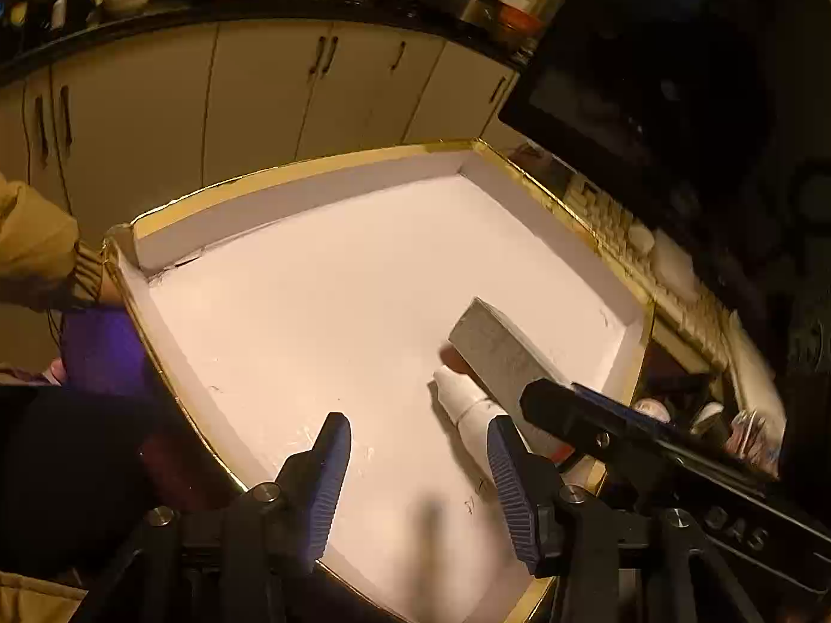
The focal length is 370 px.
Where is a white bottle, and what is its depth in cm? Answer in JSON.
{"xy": [469, 409], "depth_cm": 17.2}
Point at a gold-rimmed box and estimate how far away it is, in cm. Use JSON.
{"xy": [290, 295], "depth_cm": 18.6}
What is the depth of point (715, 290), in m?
0.388
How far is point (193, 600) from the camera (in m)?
0.053
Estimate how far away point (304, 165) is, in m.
0.199
